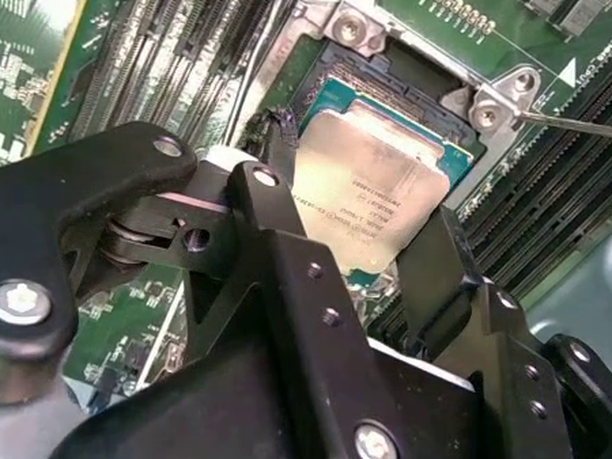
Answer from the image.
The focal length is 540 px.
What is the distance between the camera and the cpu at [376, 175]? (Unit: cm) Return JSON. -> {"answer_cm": 14.6}
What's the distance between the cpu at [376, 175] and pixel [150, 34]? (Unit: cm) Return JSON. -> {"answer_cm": 7.1}
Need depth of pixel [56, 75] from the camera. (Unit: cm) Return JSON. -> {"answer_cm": 12.0}
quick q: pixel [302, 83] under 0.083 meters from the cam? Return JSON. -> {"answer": false}
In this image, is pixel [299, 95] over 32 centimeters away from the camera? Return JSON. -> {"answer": false}
